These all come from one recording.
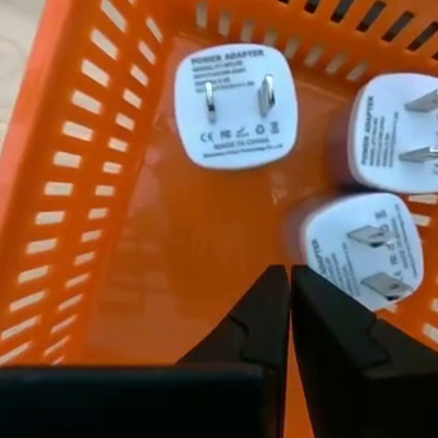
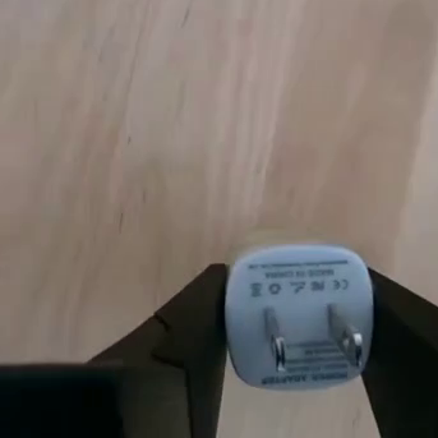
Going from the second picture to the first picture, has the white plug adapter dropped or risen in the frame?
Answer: risen
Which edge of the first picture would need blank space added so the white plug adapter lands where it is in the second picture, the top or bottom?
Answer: top
